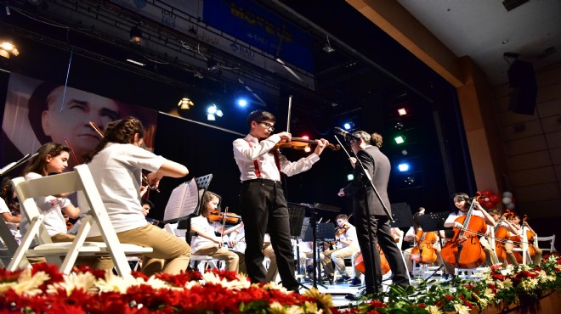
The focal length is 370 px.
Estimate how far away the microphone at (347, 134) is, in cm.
371.5
